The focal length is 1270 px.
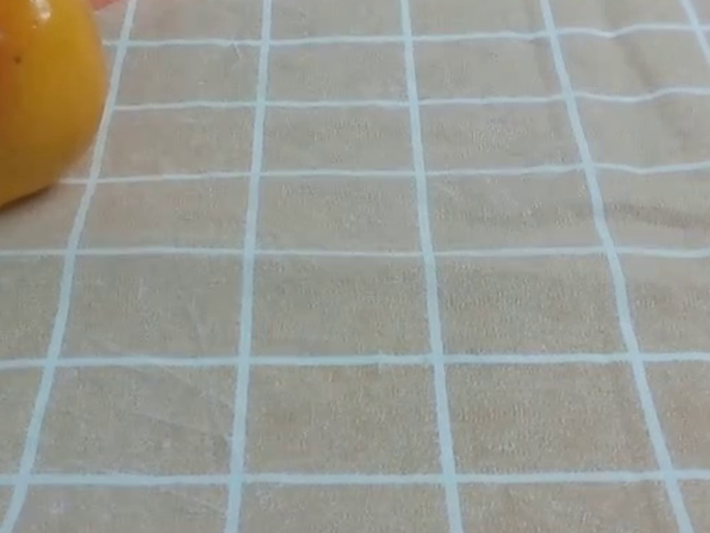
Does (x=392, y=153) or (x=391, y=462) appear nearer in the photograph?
(x=391, y=462)

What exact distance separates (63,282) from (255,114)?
9.6 centimetres

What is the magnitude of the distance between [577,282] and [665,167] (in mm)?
63

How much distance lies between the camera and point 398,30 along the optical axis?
44.0 cm

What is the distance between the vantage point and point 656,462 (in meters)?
0.28

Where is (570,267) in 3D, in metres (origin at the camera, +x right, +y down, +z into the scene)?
(0.056, 0.000, 0.336)

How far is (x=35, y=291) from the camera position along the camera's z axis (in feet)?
1.08

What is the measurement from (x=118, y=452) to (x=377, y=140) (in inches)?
5.66

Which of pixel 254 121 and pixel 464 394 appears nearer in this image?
pixel 464 394

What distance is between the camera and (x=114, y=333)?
0.32 metres

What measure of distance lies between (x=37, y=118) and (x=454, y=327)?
0.408ft

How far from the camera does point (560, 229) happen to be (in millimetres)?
349

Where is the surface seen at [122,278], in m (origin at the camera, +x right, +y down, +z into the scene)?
(-0.061, 0.003, 0.333)

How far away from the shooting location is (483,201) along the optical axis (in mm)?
361

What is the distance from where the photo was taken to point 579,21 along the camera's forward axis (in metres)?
0.44

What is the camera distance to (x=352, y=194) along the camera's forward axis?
1.192ft

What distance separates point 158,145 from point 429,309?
0.11 metres

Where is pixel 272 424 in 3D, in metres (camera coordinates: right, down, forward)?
(-0.019, 0.036, 0.289)

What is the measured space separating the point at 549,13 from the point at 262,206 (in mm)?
147

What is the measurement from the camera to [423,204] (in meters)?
0.36

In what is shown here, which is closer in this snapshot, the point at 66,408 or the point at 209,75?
the point at 66,408
